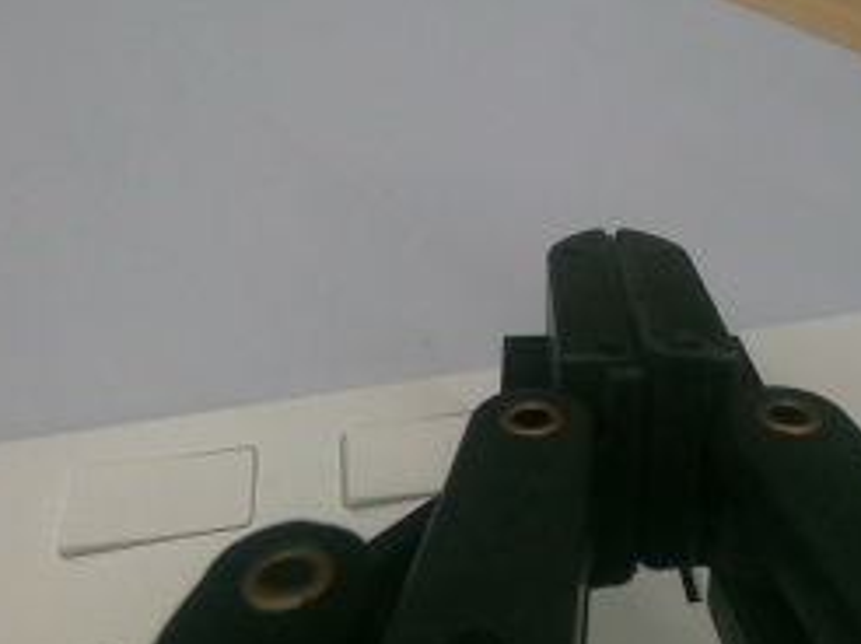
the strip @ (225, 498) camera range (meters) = 0.127
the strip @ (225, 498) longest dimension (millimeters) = 31
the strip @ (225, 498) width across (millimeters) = 14
